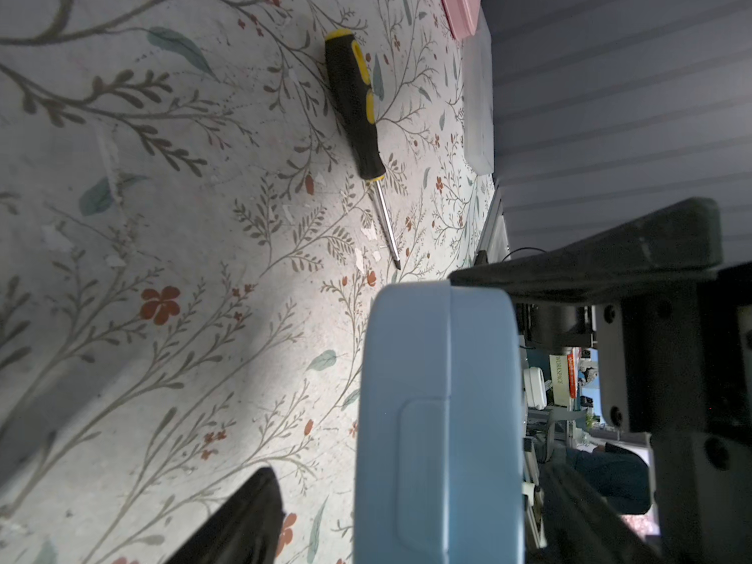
To line the gripper up with the black-and-yellow screwdriver at <356, 106> in its own frame, it must move 90mm up.
In the tool frame, the alarm at <438, 435> is offset from the fingertips by 6mm to the right, 30mm up and 11mm back.
Relative to the gripper, the black-and-yellow screwdriver at <356, 106> is on the left.
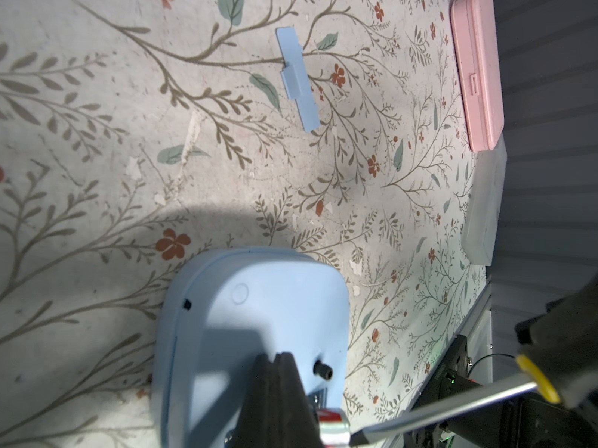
To line the gripper up with the battery at <333, 423> in its own frame, it must move 20mm down.
In the tool frame, the alarm at <253, 306> is offset from the fingertips by 6mm to the left, 22mm up and 6mm forward.
Relative to the gripper, the battery at <333, 423> is on the right.
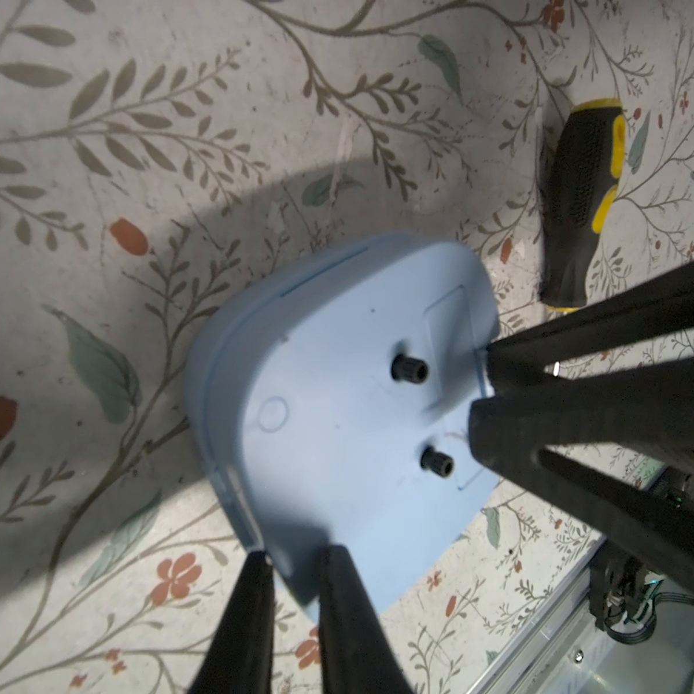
To line the gripper up with the black-and-yellow screwdriver in its own frame, it must move 66mm up.
Relative to the gripper, the black-and-yellow screwdriver is on the right.
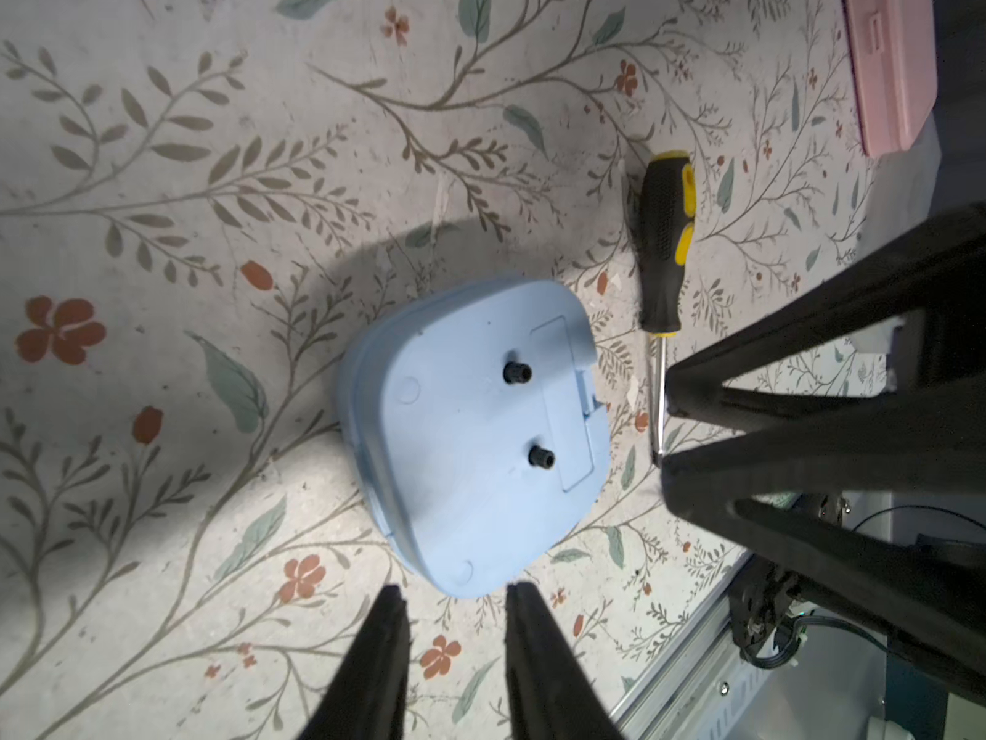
To line the gripper up with the black-and-yellow screwdriver at <665, 236> in its own frame, it must move 52mm up.
Relative to the gripper, the black-and-yellow screwdriver at <665, 236> is on the right.
